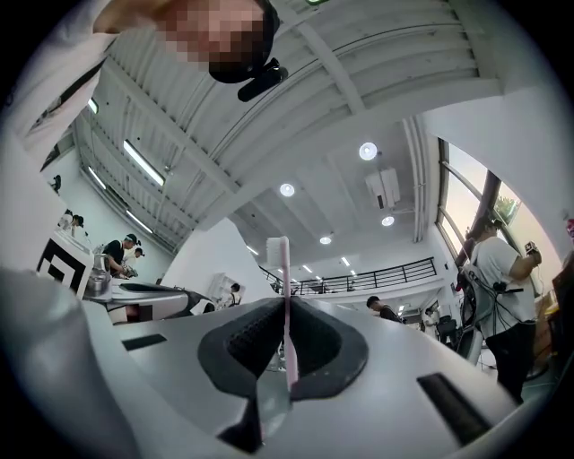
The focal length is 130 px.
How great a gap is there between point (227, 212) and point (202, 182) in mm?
719

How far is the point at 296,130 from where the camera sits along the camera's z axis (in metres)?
1.316

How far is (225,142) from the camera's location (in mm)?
1502

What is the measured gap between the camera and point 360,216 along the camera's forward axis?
5.913 metres

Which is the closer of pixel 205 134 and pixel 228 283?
pixel 205 134

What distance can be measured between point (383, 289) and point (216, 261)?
598.7 cm

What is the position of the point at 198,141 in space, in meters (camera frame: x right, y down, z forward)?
(-1.267, -1.270, 1.490)

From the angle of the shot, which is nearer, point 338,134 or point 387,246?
point 338,134

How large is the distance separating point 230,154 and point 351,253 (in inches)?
261.60

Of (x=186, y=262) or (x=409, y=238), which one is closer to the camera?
(x=186, y=262)

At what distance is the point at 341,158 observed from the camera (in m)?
4.202

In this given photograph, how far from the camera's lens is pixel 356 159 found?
407.9 cm

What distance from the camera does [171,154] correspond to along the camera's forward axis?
1673 millimetres

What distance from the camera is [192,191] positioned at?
88.29 inches

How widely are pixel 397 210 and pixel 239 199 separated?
6.158 meters

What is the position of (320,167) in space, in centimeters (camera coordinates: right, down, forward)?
(121.1, -242.1, 476.2)

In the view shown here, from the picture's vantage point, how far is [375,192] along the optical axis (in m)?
4.186

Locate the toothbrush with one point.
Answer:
[285, 288]
